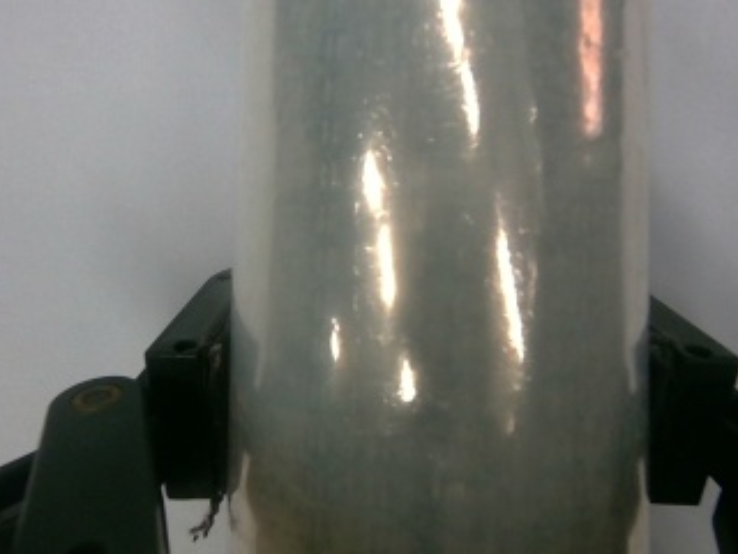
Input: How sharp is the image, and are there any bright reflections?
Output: The image is a little soft and grainy, with several bright glare streaks on the shiny surface.
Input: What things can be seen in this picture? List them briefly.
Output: A shiny grey-green cylinder, black gripper parts, a pale surface
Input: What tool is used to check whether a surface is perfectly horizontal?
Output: A spirit level
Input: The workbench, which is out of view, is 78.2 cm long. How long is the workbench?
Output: The workbench is 78.2 cm long.
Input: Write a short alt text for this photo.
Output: A shiny, grey-green cylindrical object sits between two black gripper jaws against a pale background.
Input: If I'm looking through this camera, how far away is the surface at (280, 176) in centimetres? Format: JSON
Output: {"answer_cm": 7}
